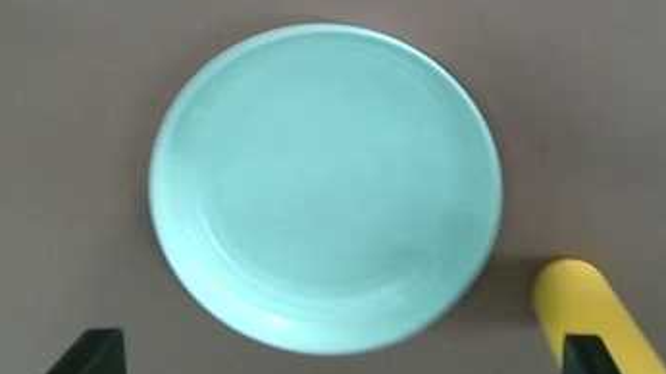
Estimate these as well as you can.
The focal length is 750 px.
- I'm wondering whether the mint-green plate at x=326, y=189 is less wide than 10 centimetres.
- No.
